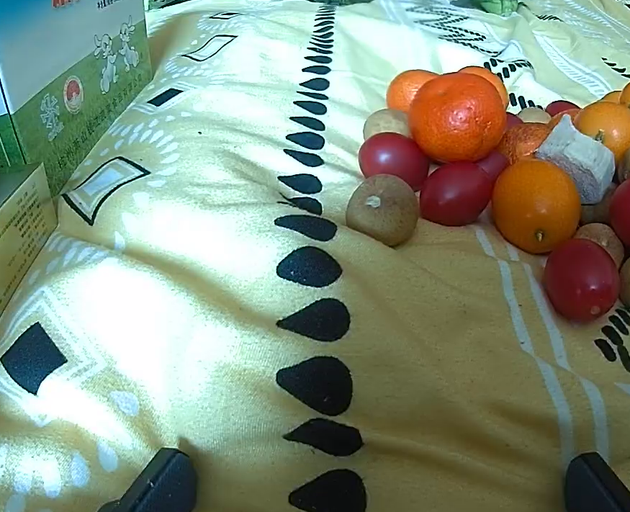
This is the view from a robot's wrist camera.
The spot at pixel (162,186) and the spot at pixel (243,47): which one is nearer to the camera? The spot at pixel (162,186)
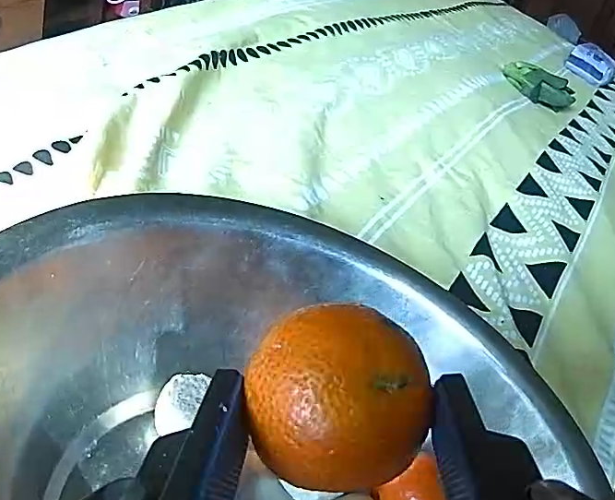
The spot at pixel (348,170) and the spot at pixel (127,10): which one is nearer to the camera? The spot at pixel (348,170)
